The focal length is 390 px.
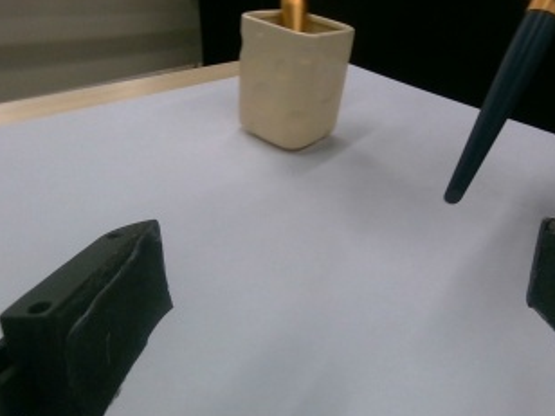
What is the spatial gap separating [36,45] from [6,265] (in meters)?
1.390

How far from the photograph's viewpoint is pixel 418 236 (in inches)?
11.44

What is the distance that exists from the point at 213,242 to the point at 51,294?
0.201 metres

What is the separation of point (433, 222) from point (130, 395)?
24.1 centimetres

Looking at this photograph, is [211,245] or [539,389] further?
[211,245]

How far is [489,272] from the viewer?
0.265 metres

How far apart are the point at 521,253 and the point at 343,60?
0.223 metres

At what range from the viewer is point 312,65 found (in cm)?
32.4

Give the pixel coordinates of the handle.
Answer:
(496, 105)

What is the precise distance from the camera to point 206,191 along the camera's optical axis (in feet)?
1.019

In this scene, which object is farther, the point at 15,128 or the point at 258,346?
the point at 15,128

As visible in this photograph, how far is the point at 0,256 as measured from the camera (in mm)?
239

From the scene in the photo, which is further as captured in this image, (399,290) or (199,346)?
(399,290)

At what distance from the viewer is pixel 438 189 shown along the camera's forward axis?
1.144 ft

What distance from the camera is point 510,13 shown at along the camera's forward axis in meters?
0.657

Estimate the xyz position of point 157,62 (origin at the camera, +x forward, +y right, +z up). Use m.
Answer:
(1.656, -0.491, 0.603)

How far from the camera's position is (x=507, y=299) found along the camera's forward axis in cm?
24.5

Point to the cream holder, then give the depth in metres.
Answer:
(296, 78), 0.329 metres

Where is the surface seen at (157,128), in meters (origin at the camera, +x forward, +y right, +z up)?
(0.389, -0.115, 0.077)
